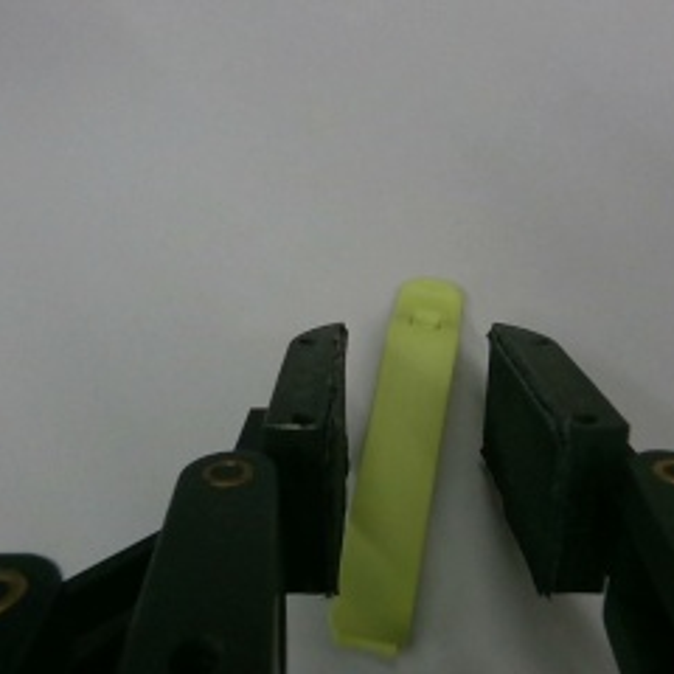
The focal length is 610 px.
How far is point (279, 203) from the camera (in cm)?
13.5
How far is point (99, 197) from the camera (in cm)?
13.9
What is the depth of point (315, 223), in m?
0.13
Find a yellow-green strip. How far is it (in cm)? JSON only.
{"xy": [400, 464], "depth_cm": 10.5}
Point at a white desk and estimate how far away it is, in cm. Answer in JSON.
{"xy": [54, 169], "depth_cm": 14.3}
